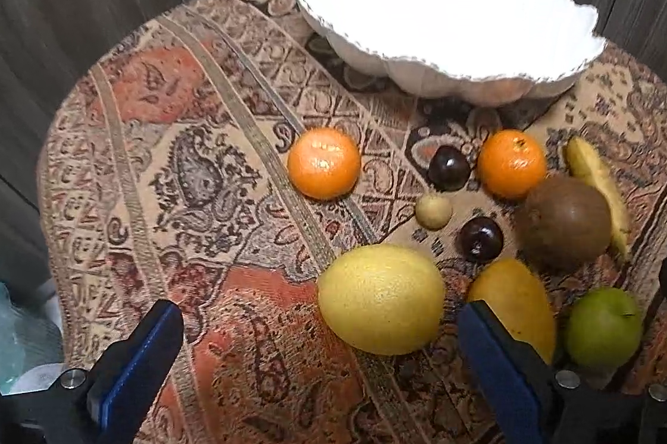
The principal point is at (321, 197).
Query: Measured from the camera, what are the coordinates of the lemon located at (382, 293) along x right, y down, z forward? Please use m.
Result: (0.027, 0.040, 0.154)
